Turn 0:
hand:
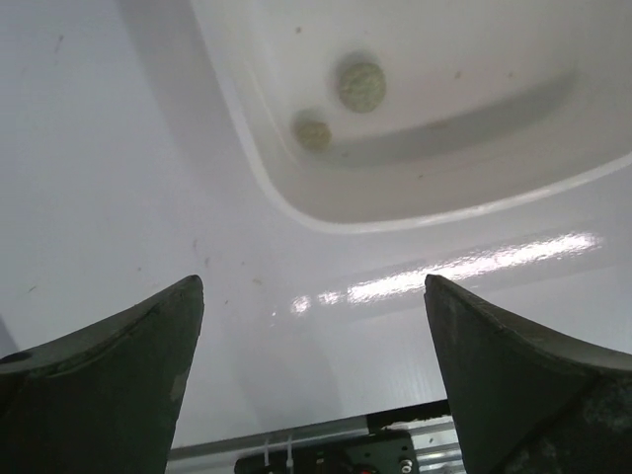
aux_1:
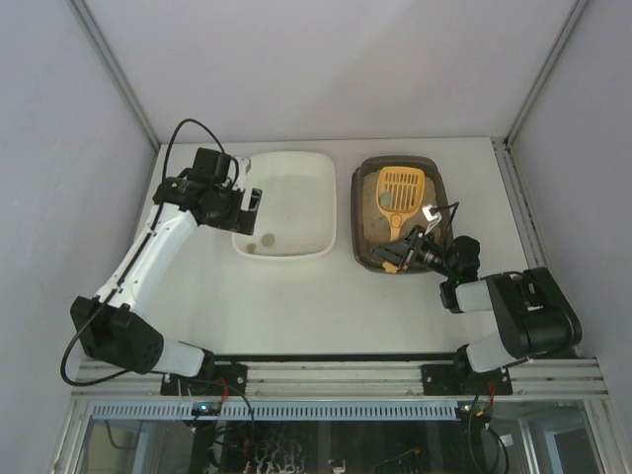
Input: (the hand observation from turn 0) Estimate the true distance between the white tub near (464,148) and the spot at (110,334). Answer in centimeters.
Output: 28.8 centimetres
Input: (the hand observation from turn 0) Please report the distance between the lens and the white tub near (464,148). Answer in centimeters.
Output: 30.6 centimetres
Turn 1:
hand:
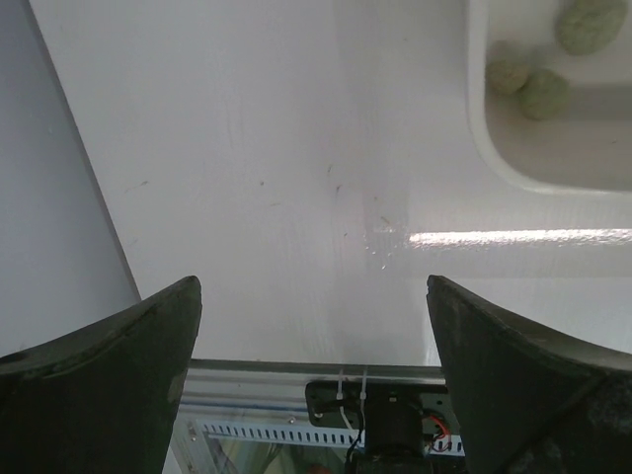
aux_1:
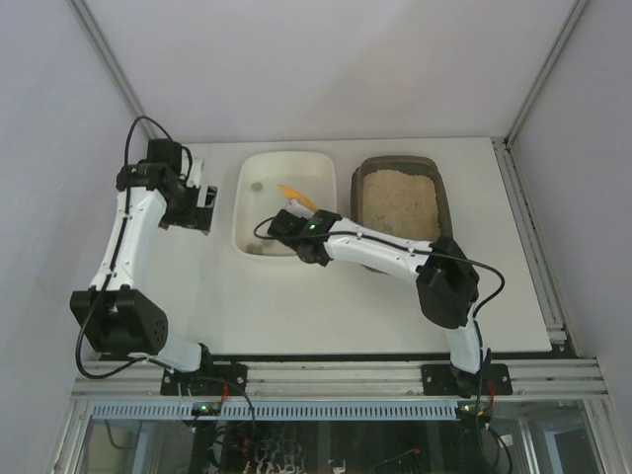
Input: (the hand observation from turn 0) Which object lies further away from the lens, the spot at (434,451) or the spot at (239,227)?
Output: the spot at (434,451)
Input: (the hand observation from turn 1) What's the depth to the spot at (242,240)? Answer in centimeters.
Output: 36.9 centimetres
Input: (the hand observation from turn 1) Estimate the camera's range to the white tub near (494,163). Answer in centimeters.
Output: 22.4 centimetres
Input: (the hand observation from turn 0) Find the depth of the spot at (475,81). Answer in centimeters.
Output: 29.2 centimetres
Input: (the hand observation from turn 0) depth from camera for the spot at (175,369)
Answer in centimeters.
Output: 11.9 centimetres
